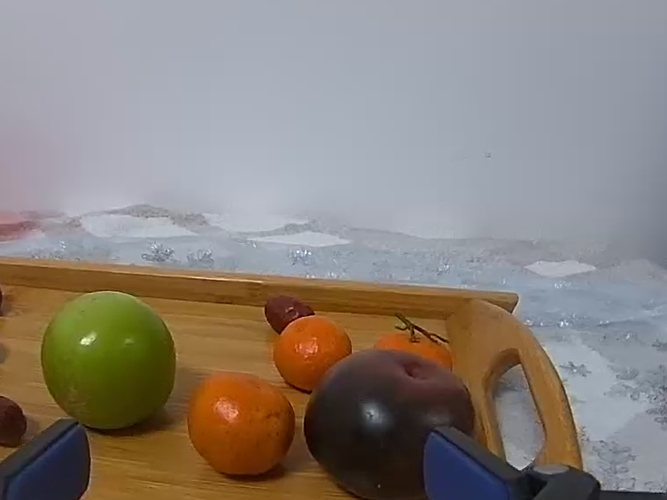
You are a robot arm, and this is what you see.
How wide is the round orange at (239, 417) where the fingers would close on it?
4.0 centimetres
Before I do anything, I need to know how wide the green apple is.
5.6 centimetres
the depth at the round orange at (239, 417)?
23.7 centimetres
